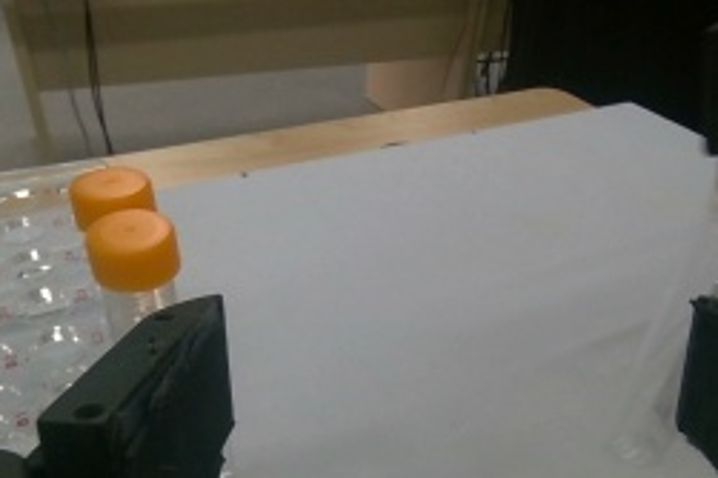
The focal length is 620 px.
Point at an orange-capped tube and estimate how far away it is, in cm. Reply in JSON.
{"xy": [107, 190], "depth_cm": 16.1}
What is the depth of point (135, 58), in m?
1.39
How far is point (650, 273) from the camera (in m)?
0.38
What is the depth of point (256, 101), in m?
2.28
